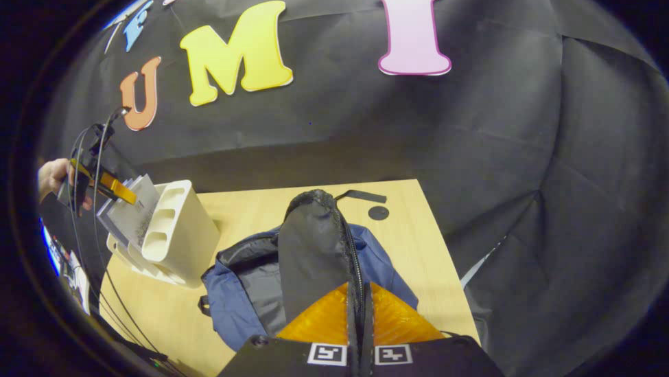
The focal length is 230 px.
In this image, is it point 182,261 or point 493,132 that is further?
point 493,132

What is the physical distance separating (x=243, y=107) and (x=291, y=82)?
6.55 inches

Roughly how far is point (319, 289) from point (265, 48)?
60.8 centimetres

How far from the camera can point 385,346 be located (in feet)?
0.20

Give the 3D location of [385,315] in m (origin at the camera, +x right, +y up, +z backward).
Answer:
(0.024, -0.070, -0.092)

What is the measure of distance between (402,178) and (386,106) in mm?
271

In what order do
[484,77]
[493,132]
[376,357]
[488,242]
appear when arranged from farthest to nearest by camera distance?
[488,242] → [493,132] → [484,77] → [376,357]

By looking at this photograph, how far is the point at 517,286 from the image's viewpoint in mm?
541

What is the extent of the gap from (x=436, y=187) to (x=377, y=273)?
0.40m

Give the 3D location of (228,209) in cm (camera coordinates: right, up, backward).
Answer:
(-36.3, -7.1, -71.2)

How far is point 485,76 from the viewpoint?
401mm

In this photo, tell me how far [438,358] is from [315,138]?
0.60 metres

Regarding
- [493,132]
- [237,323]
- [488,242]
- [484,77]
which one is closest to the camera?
[237,323]

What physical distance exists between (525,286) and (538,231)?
0.23 meters

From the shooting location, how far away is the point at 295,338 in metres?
0.07

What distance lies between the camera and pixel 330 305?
0.10 metres

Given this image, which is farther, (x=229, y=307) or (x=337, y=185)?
(x=337, y=185)

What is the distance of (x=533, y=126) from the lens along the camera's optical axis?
42.9cm

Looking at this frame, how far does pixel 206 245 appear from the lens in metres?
0.52

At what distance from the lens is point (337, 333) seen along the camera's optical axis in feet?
0.26

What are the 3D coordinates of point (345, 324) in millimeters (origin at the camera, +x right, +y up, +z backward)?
(3, -69, -85)

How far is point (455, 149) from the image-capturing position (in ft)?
1.81

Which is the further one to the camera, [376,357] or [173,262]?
[173,262]
